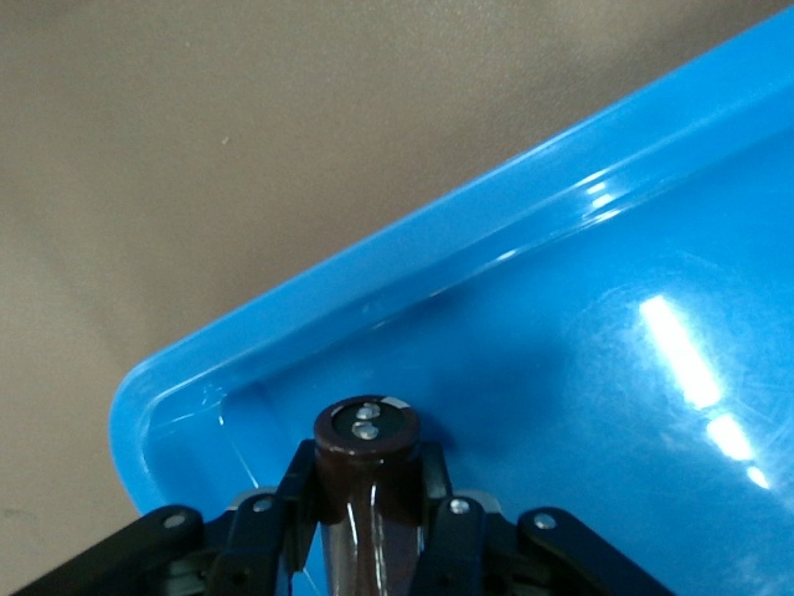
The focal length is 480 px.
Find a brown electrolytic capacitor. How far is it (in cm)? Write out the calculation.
Location: (367, 433)
Endpoints: (323, 497), (420, 494)
Apparent size = √((420 - 323)² + (497 - 494)²) = 97 px
Actual size ≈ 2.7 cm
Depth = focal length × actual size / apparent size = 480 × 2.7 / 97 = 13.4 cm
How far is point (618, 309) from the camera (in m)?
0.140
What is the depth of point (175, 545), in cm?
10.3
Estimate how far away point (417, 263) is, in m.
0.121
